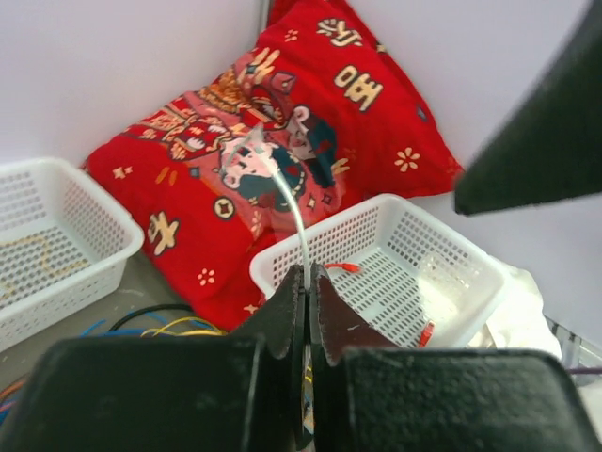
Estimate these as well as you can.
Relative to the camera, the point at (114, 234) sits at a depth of 520 millimeters.
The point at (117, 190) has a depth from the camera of 575 millimeters.
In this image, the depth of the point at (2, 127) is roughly 513 millimeters.
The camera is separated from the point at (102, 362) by 33 millimeters.
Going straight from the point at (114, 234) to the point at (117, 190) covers 91 millimeters.
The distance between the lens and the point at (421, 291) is 649 millimeters.
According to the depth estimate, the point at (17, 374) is 426 millimeters from the camera.
